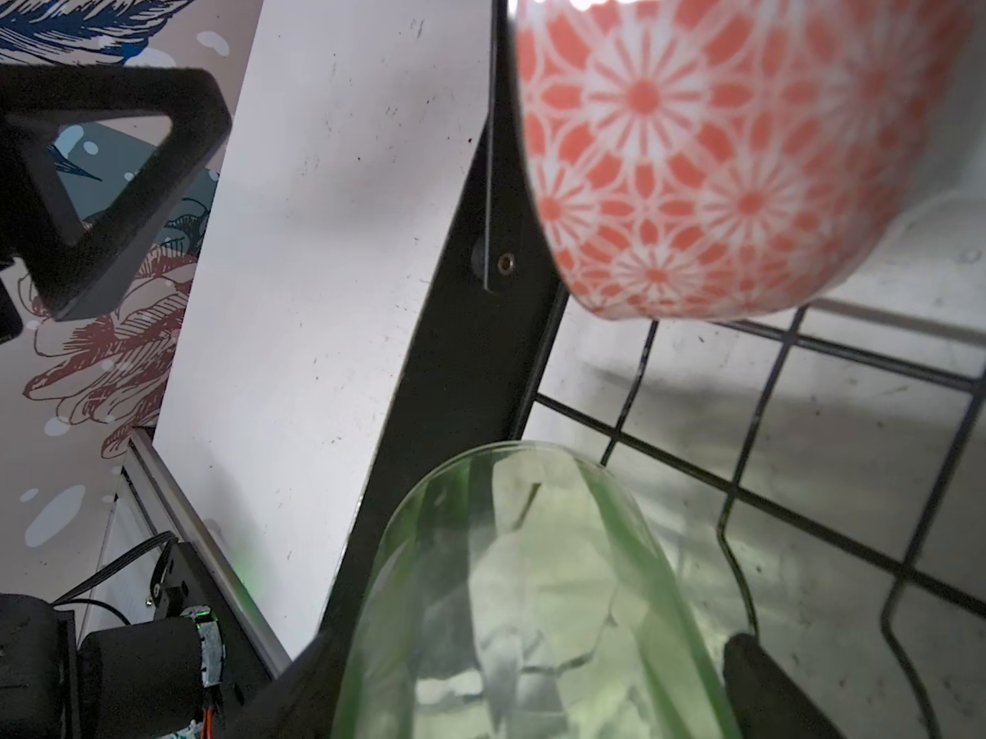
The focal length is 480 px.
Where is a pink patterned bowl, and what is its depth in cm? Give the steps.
Location: (730, 95)
Edge pixels: (523, 139), (925, 139)
Span in the image = 925 − 523 = 402 px
Real span ≈ 4.8 cm
Distance = focal length × real span ÷ span in the image = 480 × 4.8 ÷ 402 = 5.7 cm
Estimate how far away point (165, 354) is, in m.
0.525
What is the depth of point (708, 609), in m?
0.138
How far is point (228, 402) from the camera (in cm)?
37.5
